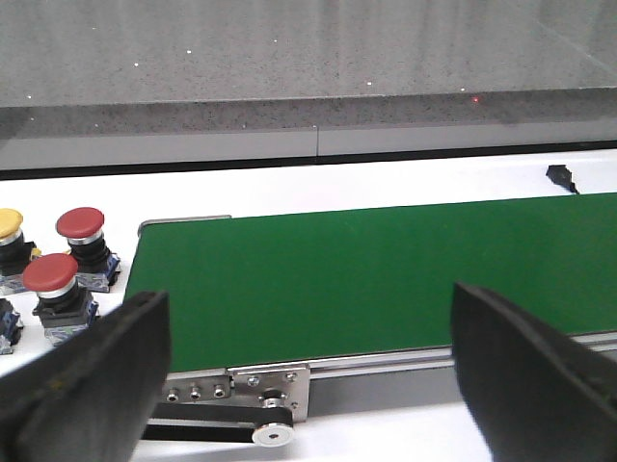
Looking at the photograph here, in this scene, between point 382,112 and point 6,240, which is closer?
point 6,240

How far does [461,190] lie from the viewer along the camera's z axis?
0.57m

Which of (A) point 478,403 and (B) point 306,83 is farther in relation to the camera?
(B) point 306,83

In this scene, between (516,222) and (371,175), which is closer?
(516,222)

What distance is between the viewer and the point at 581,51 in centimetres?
66.8

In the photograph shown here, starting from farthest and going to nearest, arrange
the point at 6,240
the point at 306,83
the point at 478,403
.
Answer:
1. the point at 306,83
2. the point at 6,240
3. the point at 478,403

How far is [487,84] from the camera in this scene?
1.901ft

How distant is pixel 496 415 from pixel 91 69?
0.64 meters

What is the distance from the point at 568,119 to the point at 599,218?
239mm

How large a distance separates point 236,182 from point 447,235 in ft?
0.91

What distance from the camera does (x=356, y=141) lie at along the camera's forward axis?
605mm

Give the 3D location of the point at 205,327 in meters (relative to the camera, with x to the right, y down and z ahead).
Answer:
(-0.071, 0.081, 0.326)

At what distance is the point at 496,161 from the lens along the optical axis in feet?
2.03

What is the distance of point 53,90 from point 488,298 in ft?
1.92

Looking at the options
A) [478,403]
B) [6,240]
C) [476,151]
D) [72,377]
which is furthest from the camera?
[476,151]

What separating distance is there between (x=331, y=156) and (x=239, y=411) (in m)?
0.38

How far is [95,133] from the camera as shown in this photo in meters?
0.56

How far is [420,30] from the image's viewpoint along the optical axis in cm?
73.8

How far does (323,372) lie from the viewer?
0.31 m

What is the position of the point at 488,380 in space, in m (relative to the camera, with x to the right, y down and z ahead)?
(0.035, 0.034, 0.094)

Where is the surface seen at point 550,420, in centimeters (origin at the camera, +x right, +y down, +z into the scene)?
(3.8, 3.3, 7.5)

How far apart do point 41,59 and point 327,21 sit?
420mm

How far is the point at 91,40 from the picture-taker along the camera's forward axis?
68.7 centimetres
